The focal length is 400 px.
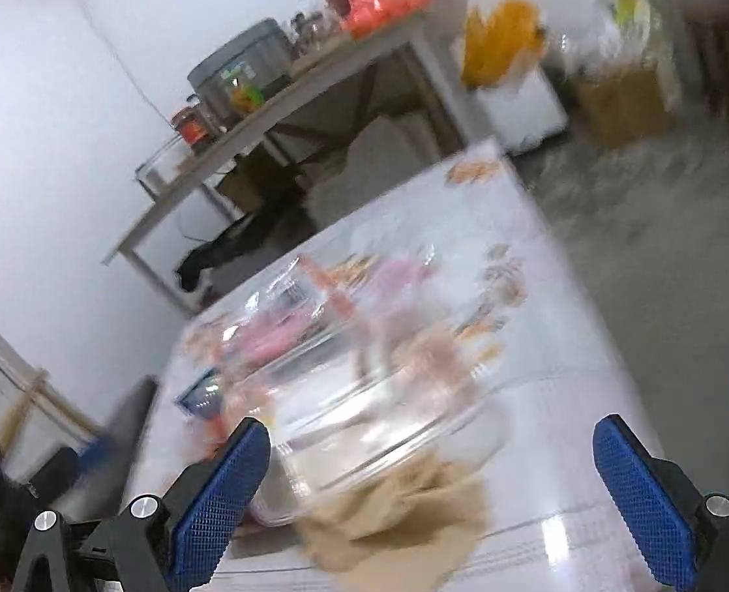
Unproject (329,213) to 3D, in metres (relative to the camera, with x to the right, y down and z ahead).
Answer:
(-0.124, -0.283, 1.369)

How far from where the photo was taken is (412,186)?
60.5 centimetres

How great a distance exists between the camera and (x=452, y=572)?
17.8 centimetres

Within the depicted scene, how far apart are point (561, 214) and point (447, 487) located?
3.631 ft

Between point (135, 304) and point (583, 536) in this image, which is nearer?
point (583, 536)

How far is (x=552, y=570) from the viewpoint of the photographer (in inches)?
5.81

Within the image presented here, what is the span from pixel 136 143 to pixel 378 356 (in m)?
2.316

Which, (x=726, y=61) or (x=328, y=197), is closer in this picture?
(x=726, y=61)

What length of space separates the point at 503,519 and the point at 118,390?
1768 mm

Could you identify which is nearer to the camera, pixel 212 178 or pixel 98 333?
pixel 98 333

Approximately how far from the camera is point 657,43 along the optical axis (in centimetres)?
102.6

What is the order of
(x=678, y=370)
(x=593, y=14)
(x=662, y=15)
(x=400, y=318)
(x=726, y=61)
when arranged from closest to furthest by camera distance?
(x=400, y=318) < (x=678, y=370) < (x=726, y=61) < (x=662, y=15) < (x=593, y=14)

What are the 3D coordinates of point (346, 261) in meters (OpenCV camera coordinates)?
(-0.025, -0.047, 0.544)

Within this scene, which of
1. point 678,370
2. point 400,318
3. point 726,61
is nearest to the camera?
point 400,318

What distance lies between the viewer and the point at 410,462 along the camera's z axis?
0.246 m

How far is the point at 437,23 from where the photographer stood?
1.658 metres

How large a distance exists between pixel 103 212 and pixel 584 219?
2.068 metres

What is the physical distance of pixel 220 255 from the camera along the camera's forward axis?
4.433ft

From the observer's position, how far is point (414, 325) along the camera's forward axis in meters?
0.351

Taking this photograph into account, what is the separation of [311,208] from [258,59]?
0.596m

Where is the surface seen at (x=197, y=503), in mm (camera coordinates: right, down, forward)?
(-38, 43, 73)

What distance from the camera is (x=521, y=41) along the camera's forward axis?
4.448 ft

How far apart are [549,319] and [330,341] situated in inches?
7.72
